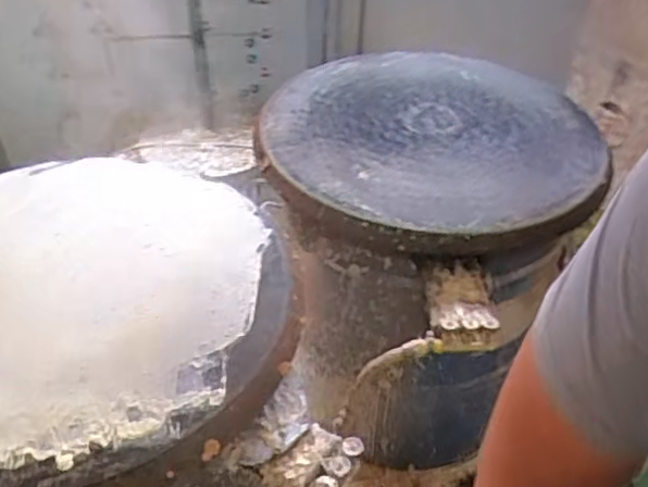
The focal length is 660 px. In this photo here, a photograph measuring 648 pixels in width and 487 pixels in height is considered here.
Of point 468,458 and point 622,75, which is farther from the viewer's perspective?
point 468,458

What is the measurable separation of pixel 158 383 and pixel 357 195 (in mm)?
471

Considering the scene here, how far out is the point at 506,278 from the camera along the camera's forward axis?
3.841 ft

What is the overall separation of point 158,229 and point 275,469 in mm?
389

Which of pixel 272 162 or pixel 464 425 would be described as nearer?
pixel 272 162

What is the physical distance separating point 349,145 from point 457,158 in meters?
0.196

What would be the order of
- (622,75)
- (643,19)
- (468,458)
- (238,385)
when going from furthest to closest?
(468,458) > (622,75) > (643,19) > (238,385)

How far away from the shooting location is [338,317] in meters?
1.310

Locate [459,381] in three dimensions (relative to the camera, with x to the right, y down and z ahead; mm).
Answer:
(276, 280, 1353)

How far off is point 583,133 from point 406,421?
0.675 metres

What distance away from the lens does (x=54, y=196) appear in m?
1.046

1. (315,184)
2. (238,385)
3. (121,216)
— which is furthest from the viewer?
(315,184)

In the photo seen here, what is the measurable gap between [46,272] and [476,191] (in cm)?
68.0

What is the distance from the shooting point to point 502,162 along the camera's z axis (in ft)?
3.863

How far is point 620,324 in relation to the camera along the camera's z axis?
0.293 m

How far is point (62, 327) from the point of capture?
837 millimetres

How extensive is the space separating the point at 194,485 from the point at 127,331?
0.743 ft

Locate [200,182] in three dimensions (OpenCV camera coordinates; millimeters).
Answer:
(-203, -101, 1093)

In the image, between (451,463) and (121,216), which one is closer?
(121,216)

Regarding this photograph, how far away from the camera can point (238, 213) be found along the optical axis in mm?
1048

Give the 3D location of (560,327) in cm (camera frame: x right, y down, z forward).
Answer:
(12.2, 4.3, 34.2)

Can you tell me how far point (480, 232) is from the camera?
1.043 m

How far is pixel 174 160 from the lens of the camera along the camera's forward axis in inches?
72.66
